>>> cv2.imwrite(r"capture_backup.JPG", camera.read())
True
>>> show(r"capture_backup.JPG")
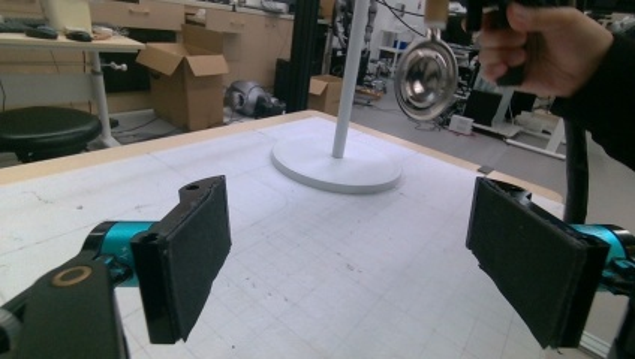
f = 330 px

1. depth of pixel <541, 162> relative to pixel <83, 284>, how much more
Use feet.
About 8.7 ft.
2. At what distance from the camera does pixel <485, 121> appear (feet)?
About 10.5 ft.
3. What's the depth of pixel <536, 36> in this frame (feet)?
About 1.0 ft.
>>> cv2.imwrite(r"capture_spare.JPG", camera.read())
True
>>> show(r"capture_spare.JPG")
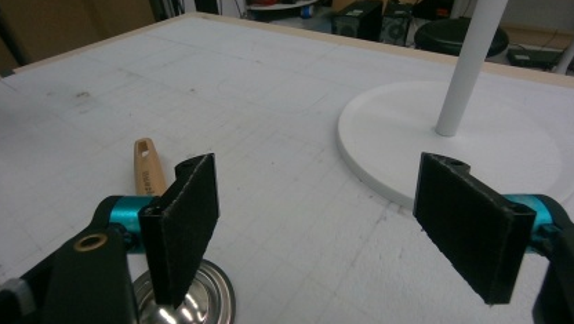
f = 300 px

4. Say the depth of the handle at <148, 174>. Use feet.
About 0.8 ft.
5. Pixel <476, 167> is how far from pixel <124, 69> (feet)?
About 1.6 ft.
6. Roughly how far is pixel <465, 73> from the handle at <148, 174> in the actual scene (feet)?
About 0.9 ft.
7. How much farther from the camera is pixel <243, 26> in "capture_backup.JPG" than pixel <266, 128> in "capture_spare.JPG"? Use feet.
8.3 ft.
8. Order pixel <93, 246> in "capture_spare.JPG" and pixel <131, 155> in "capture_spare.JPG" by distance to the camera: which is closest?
Pixel <93, 246> in "capture_spare.JPG".
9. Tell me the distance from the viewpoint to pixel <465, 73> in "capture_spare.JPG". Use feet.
About 0.8 ft.
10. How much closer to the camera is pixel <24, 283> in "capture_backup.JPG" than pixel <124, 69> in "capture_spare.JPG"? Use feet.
0.8 ft.
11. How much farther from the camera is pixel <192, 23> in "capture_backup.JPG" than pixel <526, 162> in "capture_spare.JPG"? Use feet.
7.5 ft.
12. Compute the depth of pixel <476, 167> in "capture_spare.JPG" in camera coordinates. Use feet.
About 0.8 ft.
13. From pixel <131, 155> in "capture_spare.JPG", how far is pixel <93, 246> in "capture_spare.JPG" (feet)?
About 0.9 ft.
